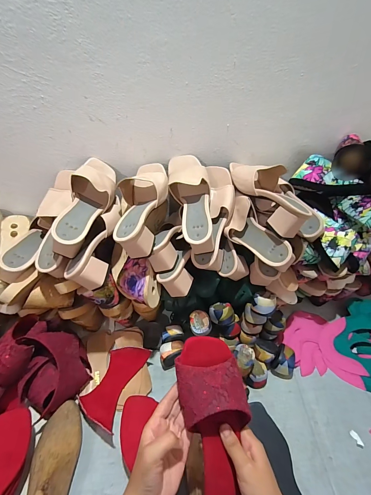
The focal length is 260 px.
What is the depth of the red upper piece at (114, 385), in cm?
56.5
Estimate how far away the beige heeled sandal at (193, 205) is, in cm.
55.1
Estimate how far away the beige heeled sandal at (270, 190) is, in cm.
54.2
